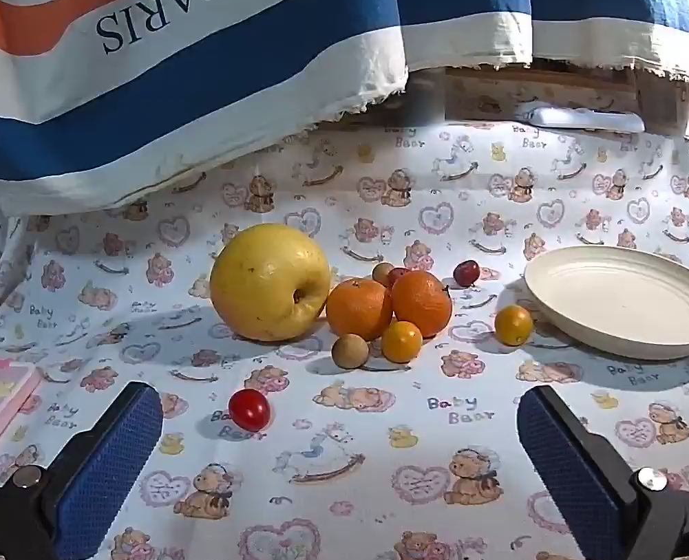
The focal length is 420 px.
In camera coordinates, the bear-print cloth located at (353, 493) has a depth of 0.19 m.
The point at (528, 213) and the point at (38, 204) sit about 0.48 m from each other.
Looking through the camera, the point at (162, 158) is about 0.32 m away.
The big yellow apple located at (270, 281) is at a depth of 0.28 m.
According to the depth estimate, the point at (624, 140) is 0.38 m from the camera.
